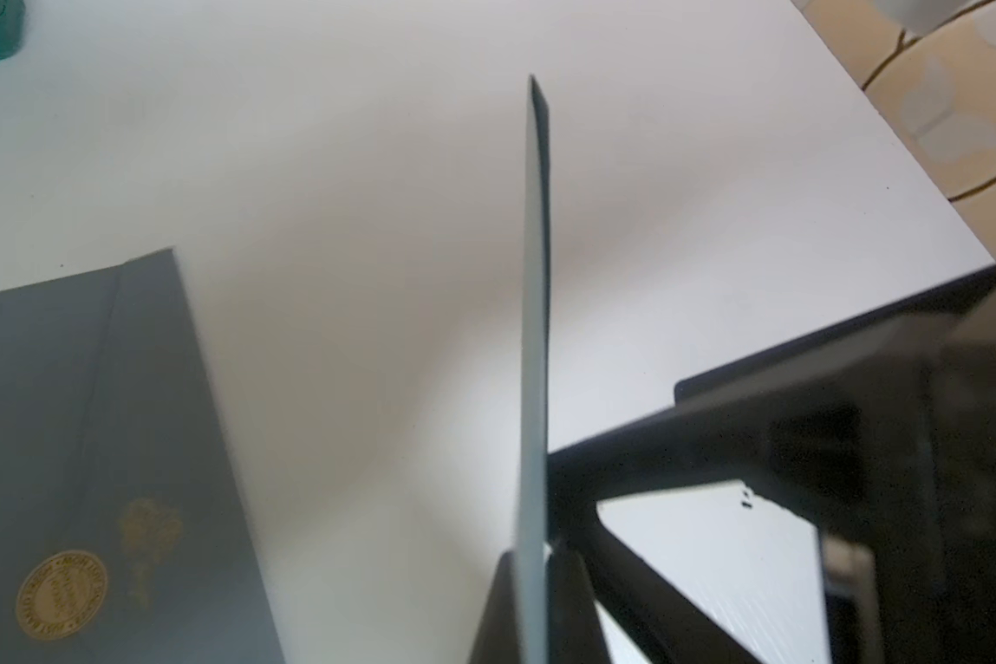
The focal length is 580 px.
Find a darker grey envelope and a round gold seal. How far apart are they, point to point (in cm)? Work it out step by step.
Darker grey envelope: pixel (20, 412), depth ≈ 21.4 cm
Round gold seal: pixel (61, 595), depth ≈ 19.7 cm
Gap across the image ≈ 6.1 cm
Depth gap = 21.4 − 19.7 = 1.7 cm
Total distance = √(gap across the image² + depth gap²) = √(6.1² + 1.7²) = 6.3 cm
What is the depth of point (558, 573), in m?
0.09
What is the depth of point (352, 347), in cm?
26.4
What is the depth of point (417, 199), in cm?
30.7
